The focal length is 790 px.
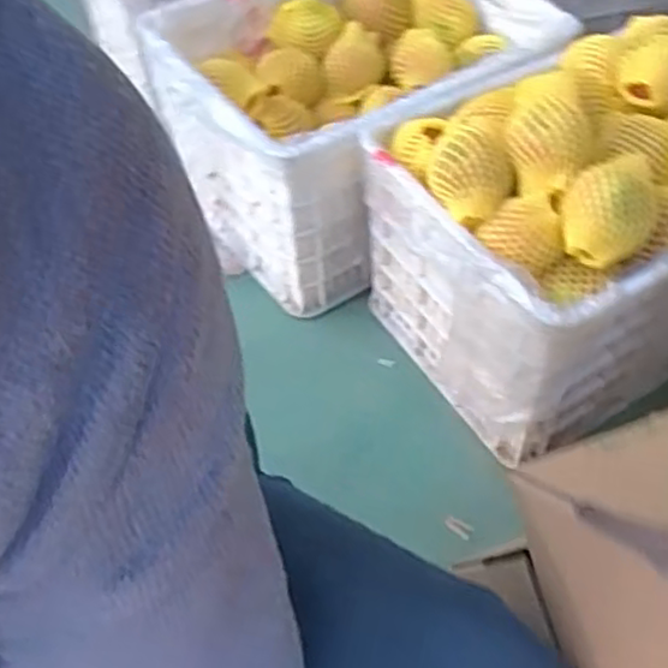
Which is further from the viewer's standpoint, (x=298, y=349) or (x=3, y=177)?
(x=298, y=349)

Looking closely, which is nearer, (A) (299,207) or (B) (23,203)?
(B) (23,203)

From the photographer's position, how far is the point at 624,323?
2.534 feet

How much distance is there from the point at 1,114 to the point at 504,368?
26.74 inches

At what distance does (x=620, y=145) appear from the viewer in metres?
0.801

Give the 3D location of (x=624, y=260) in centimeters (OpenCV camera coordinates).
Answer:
(29.0, -7.4, 75.2)

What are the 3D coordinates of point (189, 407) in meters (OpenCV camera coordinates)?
(-0.035, 0.018, 0.202)

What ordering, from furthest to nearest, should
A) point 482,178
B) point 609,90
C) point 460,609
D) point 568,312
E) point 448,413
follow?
point 448,413
point 609,90
point 482,178
point 568,312
point 460,609

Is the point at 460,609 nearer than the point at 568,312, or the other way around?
the point at 460,609

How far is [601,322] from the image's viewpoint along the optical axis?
2.420 feet

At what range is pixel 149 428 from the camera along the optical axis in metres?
0.190

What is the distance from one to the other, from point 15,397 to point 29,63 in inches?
2.59

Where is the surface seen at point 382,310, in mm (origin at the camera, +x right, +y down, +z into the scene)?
(69, -32, 1076)

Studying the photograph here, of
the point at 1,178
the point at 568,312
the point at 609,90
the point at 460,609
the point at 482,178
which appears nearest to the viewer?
the point at 1,178

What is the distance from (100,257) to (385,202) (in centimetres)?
71.3

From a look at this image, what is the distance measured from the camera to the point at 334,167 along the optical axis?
2.906 feet

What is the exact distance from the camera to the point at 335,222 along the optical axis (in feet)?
3.285

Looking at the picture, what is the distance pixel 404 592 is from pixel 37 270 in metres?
0.286

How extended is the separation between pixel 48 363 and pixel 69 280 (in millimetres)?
17

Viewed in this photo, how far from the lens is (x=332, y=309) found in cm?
107.4

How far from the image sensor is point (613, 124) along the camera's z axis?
0.814 m

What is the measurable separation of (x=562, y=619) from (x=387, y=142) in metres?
0.580

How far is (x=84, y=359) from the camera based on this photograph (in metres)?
0.171
